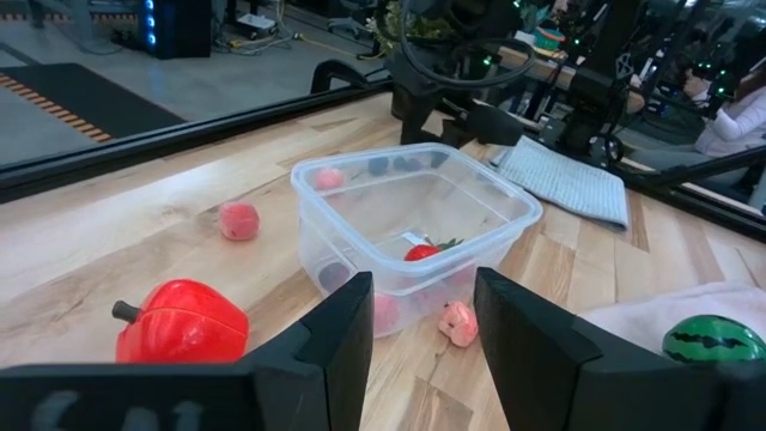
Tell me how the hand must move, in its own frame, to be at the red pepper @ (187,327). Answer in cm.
left: 10.6cm, down: 5.6cm and forward: 5.8cm
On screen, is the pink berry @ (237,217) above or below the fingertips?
above
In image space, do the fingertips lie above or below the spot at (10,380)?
above
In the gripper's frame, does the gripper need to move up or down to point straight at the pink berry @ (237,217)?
down
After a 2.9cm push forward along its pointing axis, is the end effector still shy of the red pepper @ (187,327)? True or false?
true
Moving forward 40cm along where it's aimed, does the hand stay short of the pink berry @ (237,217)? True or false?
false
